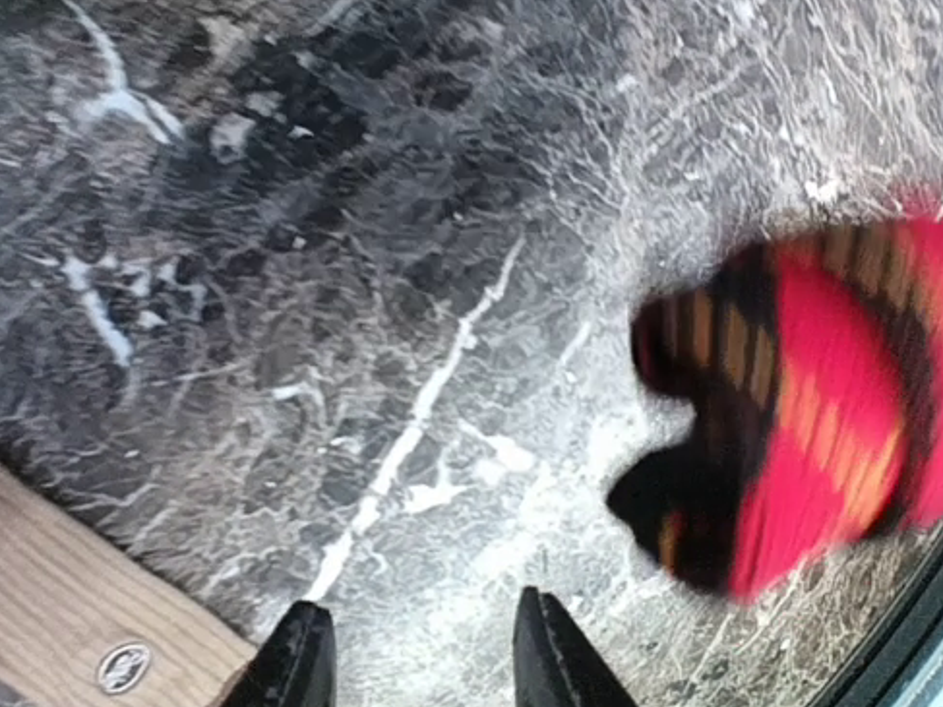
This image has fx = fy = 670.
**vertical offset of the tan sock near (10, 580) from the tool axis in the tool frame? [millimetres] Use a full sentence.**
The up/down offset of the tan sock near (10, 580) from the tool axis, in gripper coordinates, is 84 millimeters down.

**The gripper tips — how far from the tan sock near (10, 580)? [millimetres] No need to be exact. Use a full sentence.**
Distance from the claw tips to the tan sock near (10, 580) is estimated at 175 millimeters.

